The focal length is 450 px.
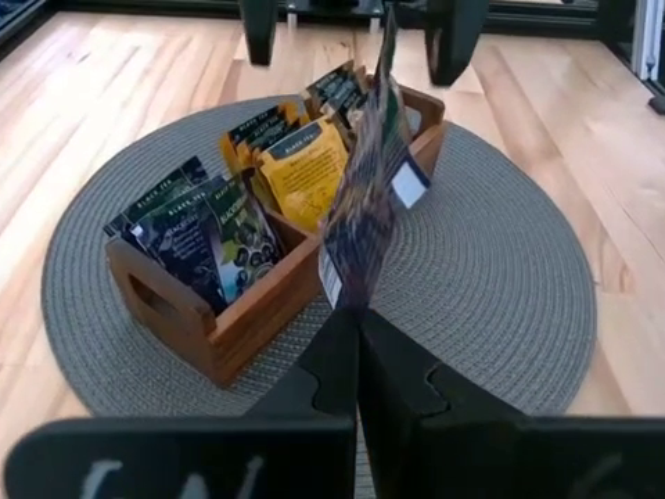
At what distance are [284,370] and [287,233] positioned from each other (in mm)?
77

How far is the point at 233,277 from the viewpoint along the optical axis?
0.725 feet

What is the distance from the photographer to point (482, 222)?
13.42 inches

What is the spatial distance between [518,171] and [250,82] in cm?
28.1

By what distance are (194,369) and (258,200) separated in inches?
3.92

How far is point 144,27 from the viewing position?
550 mm

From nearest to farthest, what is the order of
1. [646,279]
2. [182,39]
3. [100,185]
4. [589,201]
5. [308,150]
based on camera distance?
[308,150]
[646,279]
[100,185]
[589,201]
[182,39]

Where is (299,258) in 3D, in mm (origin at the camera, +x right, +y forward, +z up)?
(-17, 237, -5)

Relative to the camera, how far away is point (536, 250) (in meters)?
0.325

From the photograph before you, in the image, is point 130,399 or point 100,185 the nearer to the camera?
point 130,399

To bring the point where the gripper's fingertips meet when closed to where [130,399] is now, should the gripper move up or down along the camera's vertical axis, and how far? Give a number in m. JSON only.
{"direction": "down", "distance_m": 0.058}

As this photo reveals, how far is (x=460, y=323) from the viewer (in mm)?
276

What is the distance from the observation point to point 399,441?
0.225 ft

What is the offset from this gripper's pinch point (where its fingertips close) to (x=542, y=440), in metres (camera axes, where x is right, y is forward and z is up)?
(0.010, -0.075, 0.005)

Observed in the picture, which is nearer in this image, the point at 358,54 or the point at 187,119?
the point at 187,119

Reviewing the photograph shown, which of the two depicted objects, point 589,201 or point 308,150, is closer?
point 308,150

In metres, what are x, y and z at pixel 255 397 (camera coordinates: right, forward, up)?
(-0.041, 0.234, -0.078)

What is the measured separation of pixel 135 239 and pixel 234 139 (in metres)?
0.085

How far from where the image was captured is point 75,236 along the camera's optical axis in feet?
0.984

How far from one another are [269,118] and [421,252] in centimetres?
13.6

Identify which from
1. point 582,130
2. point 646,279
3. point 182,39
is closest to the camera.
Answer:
point 646,279

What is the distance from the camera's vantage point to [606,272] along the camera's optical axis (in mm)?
317

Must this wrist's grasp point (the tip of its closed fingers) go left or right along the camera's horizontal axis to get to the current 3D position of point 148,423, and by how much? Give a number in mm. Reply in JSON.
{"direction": "left", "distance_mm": 20}

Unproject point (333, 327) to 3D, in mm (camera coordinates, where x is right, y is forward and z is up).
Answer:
(0, 92, -16)

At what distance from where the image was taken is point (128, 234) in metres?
0.218

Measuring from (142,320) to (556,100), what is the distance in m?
0.463

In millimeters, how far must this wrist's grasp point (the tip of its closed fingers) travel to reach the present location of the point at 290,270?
125
